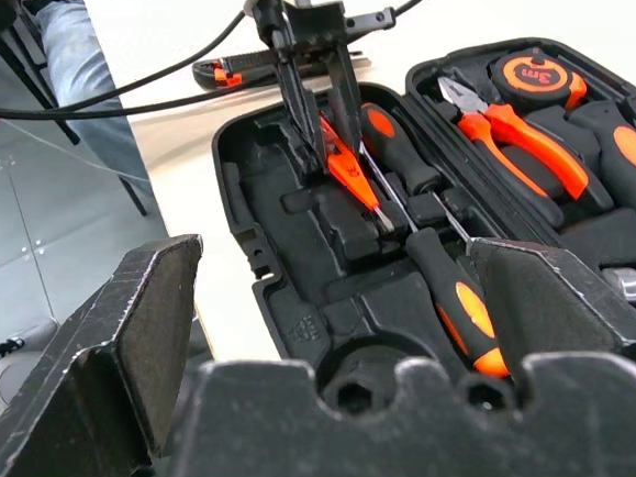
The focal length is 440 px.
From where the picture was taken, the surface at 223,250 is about 27.3 cm away.
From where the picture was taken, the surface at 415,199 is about 26.1 cm away.
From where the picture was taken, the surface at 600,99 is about 30.8 cm away.
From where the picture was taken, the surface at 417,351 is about 21.0 cm away.
